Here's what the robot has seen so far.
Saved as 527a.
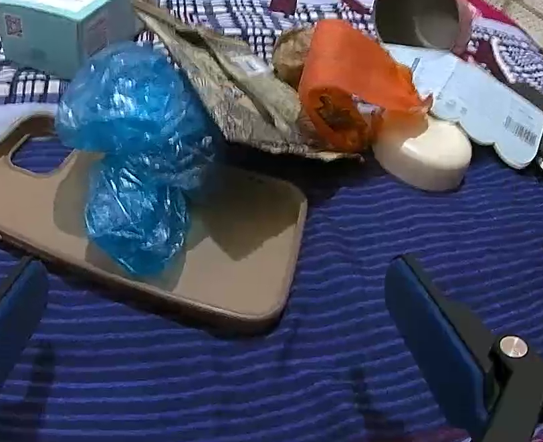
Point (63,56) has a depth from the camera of 8.0 inches.
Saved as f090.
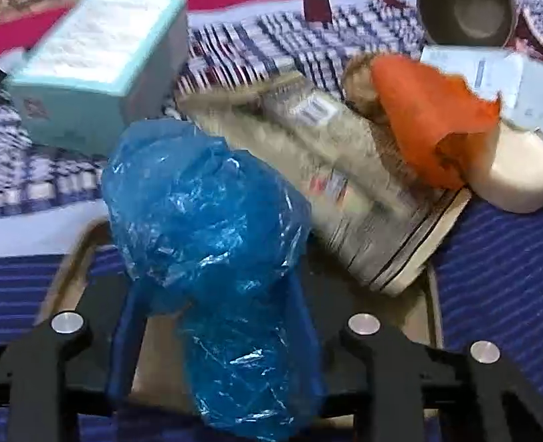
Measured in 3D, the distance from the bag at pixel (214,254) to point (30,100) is 6.2 inches.
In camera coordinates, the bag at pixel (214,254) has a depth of 3.5 inches.
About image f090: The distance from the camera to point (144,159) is 4.1 inches.
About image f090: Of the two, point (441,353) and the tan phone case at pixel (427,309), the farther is the tan phone case at pixel (427,309).
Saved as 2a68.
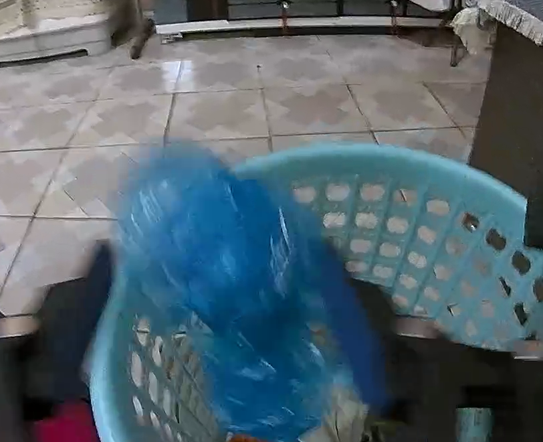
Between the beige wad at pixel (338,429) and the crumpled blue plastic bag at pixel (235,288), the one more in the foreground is the crumpled blue plastic bag.
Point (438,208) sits 10.1 inches from the camera.
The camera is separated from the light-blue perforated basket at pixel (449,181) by 9.6 inches.
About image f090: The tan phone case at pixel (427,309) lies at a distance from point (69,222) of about 6.2 inches.
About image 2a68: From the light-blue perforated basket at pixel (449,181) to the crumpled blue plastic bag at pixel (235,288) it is 7.3 inches.
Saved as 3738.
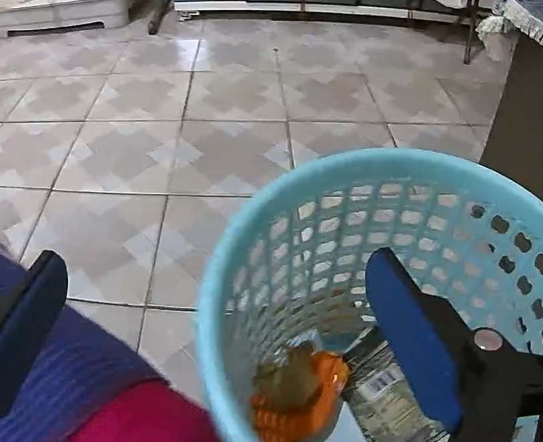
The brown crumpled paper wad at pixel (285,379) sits 12.4 inches from the camera.
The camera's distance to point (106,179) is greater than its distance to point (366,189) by 26.4 inches.
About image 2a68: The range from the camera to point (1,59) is 61.1 inches.
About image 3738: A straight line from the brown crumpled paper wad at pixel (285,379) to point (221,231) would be 23.1 inches long.
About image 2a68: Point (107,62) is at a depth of 62.0 inches.
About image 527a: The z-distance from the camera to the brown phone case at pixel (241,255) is 6.3 inches.
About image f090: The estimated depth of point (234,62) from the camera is 10.0 inches.
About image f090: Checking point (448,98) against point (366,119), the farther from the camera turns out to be point (366,119).
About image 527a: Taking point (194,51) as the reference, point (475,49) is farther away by 6.3 inches.
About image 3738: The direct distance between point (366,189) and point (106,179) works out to 32.4 inches.
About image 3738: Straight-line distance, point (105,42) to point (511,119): 60.2 inches.
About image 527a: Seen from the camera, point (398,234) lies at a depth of 7.2 inches.
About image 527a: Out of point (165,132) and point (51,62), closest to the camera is point (165,132).
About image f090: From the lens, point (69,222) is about 6.8 inches away.
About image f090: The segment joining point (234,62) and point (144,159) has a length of 6.8 inches.
